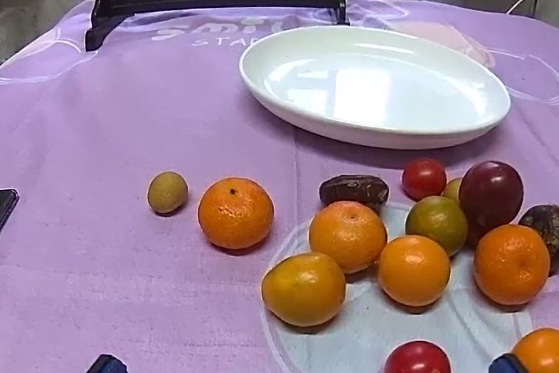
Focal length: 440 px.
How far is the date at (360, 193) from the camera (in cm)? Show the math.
Real size ≈ 4.2 cm
Endpoints: (319, 187), (387, 197)
Size in pixels = √((387 - 319)² + (197 - 187)²) = 69 px
Distance = focal length × real size / size in pixels = 440 × 4.2 / 69 = 26.8 cm
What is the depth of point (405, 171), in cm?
29.8
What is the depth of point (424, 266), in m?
0.22
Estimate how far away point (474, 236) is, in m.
0.26
